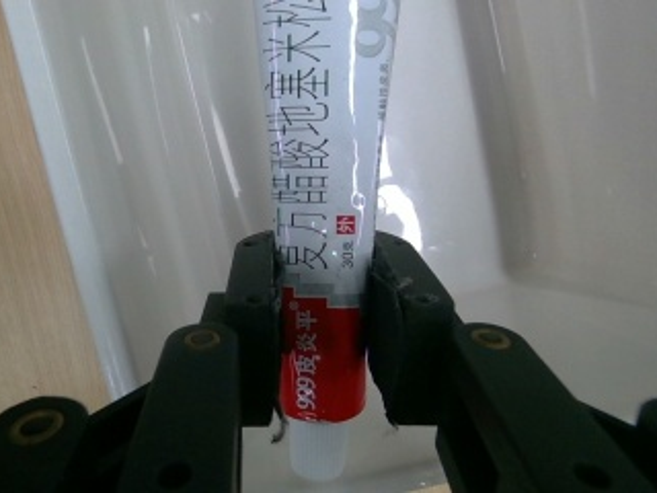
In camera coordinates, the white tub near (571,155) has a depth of 23.2 centimeters.
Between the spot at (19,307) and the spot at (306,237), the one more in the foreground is the spot at (306,237).
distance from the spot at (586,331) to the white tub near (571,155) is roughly 9.0 centimeters
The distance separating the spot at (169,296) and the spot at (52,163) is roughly 8.9 centimeters.
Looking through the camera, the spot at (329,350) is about 9.7 centimeters away.
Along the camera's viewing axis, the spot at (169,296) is 22.2 centimeters out.
